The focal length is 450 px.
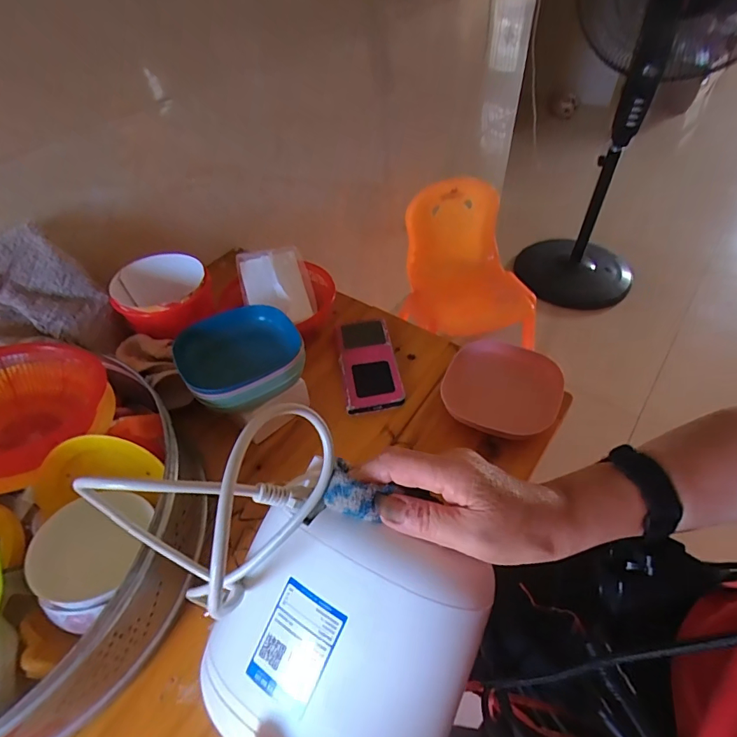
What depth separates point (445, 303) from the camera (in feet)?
3.880

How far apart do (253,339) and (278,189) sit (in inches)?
17.19

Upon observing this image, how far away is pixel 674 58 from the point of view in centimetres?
115.2

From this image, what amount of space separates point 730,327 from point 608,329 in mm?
472

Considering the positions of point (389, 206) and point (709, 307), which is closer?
point (389, 206)

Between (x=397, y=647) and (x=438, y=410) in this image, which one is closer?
(x=397, y=647)

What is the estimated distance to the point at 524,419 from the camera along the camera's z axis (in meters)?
0.534

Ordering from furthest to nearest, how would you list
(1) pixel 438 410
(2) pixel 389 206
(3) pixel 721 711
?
(2) pixel 389 206, (1) pixel 438 410, (3) pixel 721 711

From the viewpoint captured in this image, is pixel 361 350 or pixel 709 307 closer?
pixel 361 350

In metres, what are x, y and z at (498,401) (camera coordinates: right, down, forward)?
(0.164, 0.042, 0.562)

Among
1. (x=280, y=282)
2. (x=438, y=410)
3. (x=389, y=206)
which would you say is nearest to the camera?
(x=438, y=410)

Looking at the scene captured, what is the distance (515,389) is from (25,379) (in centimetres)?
59.6

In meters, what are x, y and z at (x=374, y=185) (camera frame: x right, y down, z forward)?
(0.016, -0.485, 1.181)

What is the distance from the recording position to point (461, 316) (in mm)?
1184

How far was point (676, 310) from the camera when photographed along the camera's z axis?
1570 mm

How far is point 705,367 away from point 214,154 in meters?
1.713

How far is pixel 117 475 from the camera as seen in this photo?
0.435 meters

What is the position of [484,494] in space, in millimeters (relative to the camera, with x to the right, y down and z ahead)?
(70, 76, 271)

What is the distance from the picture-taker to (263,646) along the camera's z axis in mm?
282

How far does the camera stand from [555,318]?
1.518 m

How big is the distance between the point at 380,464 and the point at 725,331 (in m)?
1.835

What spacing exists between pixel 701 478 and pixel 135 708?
1.643 feet

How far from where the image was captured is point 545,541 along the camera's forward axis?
271 mm
